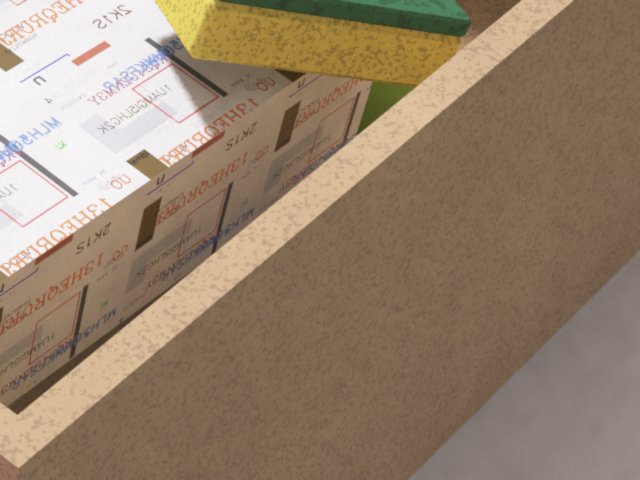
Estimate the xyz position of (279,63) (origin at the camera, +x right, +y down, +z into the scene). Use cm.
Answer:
(-1.1, -5.0, 62.4)

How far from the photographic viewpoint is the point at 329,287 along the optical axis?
56.7 cm

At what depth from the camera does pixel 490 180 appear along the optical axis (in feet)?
2.040

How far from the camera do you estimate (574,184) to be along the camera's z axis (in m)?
0.683

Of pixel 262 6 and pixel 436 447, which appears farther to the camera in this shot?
pixel 436 447

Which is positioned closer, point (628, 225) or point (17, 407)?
point (17, 407)

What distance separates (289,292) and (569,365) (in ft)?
0.695

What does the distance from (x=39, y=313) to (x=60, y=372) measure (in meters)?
0.116

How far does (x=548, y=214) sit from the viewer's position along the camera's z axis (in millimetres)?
677

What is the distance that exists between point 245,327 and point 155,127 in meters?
0.105

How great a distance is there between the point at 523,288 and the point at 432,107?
140 mm

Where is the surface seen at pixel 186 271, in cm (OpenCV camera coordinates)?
(-4.1, 1.0, 66.9)

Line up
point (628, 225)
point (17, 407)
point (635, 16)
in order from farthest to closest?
point (628, 225), point (17, 407), point (635, 16)

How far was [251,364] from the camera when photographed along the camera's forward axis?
1.811 feet

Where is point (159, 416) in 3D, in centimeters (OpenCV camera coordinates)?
(-3.8, 4.2, 52.4)

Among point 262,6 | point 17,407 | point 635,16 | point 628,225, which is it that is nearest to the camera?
point 262,6

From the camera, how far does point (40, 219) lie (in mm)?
589

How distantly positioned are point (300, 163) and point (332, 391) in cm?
10.9

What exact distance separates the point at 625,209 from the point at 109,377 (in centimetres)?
28.7

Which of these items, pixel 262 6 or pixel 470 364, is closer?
pixel 262 6

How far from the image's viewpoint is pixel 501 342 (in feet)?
2.310

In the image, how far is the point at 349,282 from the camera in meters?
0.576

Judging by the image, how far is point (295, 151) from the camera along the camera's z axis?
68.3 centimetres
